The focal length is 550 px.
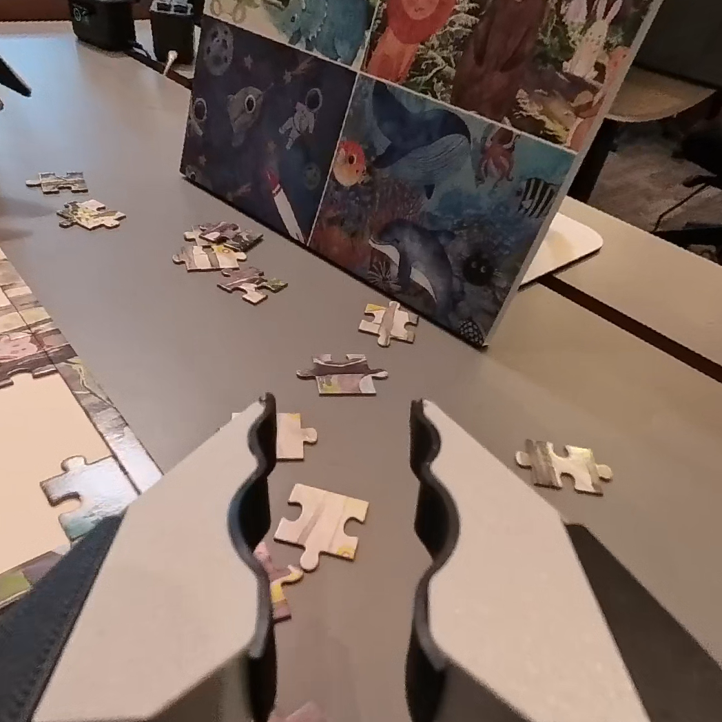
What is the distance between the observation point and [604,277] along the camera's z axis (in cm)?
45.5

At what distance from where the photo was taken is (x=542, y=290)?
0.42m

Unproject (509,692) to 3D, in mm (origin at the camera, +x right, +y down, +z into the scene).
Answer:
(18, 40, 61)

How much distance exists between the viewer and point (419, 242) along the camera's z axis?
1.201 feet

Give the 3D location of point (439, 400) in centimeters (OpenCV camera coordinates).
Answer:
(4.3, 2.5, 30.5)

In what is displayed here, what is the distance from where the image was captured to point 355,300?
0.38 m

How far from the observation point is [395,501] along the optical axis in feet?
0.80

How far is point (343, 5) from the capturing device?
0.38m

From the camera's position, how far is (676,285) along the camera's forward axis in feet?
1.51

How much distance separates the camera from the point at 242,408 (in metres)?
0.28

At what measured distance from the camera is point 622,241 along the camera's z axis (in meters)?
0.52
